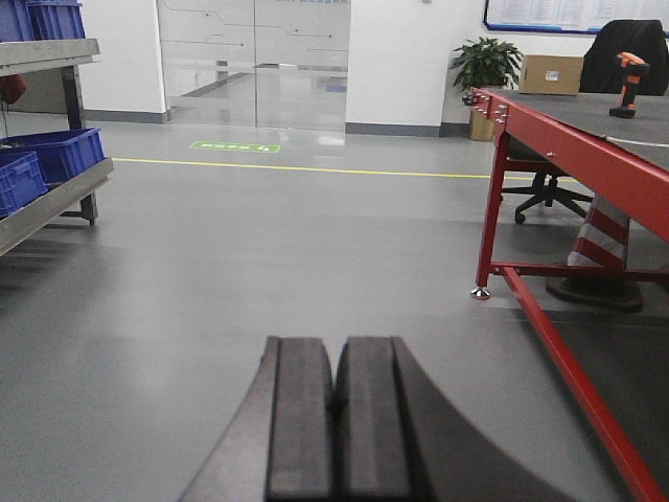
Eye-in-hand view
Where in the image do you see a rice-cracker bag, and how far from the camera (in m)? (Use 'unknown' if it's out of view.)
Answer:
unknown
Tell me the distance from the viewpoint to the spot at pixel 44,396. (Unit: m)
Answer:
1.5 metres
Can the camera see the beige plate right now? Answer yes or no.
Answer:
no
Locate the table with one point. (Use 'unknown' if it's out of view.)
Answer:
570,156
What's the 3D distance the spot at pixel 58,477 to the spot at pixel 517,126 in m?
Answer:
1.7 metres
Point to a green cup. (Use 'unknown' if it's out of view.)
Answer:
unknown
